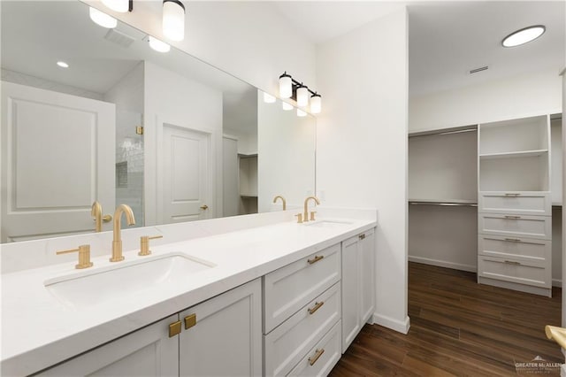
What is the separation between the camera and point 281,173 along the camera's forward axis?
209 cm

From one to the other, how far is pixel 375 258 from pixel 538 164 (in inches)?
104

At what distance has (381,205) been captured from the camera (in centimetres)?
199

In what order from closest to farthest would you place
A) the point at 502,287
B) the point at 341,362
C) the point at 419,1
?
the point at 341,362
the point at 419,1
the point at 502,287

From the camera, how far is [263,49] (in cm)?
185

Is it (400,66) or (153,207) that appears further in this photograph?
(400,66)

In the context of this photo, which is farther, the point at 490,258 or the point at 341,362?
the point at 490,258

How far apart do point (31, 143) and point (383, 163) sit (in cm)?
214

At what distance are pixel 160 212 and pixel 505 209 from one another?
3594 millimetres

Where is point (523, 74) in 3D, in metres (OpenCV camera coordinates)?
(3.08, -1.45, 2.89)

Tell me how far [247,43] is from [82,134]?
1.29 meters

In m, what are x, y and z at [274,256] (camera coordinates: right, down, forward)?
(-0.04, 0.29, 0.96)

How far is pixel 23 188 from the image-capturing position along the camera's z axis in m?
0.82

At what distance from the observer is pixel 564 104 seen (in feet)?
4.28

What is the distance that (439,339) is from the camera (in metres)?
1.75

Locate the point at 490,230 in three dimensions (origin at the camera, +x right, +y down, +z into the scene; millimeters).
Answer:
(2538, 514, 2773)

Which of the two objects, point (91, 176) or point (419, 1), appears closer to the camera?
point (91, 176)

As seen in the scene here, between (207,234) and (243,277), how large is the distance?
2.26ft

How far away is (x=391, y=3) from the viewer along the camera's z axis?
1.86 m

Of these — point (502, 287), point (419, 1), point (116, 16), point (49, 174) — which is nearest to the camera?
point (49, 174)

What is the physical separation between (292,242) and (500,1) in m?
2.53

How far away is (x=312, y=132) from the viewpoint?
2426 millimetres

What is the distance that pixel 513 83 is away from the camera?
295 cm
